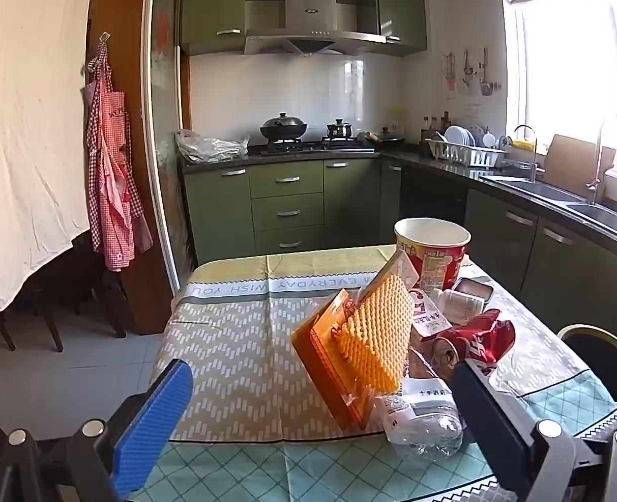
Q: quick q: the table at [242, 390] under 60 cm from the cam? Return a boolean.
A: True
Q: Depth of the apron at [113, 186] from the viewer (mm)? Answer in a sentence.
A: From where the picture was taken, the apron at [113, 186] is about 1129 mm away.
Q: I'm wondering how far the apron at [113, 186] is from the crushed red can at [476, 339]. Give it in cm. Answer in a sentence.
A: As the crow flies, the crushed red can at [476, 339] to the apron at [113, 186] is 136.5 cm.
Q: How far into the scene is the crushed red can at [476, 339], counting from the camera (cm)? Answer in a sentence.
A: Relative to the camera, the crushed red can at [476, 339] sits at a depth of 30.8 cm.
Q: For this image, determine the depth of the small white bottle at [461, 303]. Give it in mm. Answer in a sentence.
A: From the lens, the small white bottle at [461, 303] is about 411 mm away.
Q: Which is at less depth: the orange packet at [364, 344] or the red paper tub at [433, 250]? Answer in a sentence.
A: Of the orange packet at [364, 344] and the red paper tub at [433, 250], the camera is closer to the orange packet.
